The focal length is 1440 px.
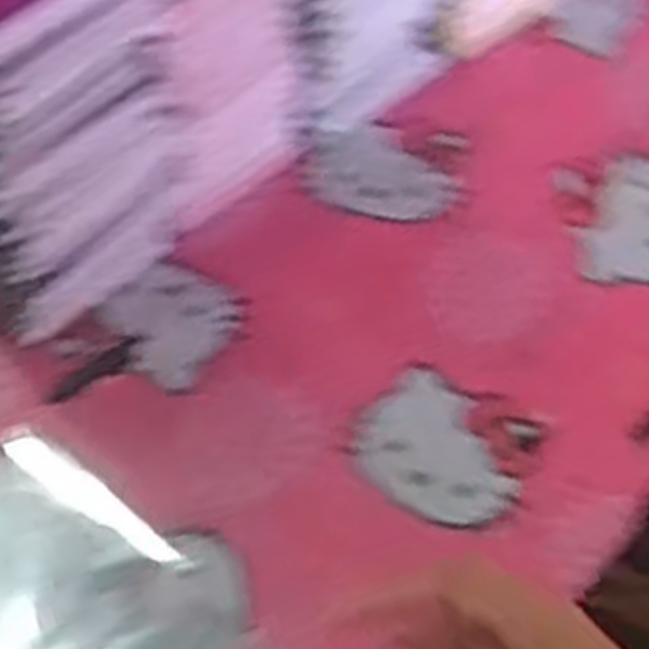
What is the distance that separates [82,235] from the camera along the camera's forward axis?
632 millimetres

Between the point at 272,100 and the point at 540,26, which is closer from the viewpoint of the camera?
the point at 272,100

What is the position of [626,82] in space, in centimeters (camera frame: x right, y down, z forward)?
(17.7, -14.2, 84.1)

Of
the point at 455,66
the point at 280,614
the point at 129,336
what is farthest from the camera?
the point at 455,66

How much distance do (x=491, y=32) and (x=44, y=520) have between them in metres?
0.377

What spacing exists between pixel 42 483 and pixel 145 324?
0.103 metres

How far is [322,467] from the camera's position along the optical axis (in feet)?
2.248

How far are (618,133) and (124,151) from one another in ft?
1.072

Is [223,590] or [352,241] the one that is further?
[352,241]

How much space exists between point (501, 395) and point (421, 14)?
8.31 inches

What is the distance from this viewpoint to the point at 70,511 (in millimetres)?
654

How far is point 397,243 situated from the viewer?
76.5 centimetres

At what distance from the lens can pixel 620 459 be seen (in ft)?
2.278

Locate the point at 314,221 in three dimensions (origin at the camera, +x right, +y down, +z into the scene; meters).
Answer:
(-0.005, -0.055, 0.761)

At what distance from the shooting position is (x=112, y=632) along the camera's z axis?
635mm

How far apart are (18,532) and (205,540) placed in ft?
0.273

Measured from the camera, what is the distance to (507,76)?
2.698ft

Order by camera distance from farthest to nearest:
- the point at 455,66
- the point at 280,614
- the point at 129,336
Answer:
1. the point at 455,66
2. the point at 129,336
3. the point at 280,614

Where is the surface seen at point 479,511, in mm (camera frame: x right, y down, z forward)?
(72, 86, 680)

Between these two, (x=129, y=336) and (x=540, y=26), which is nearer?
(x=129, y=336)

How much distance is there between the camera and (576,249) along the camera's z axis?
76.5 cm

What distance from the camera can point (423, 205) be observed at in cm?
77.7

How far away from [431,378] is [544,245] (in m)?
0.109
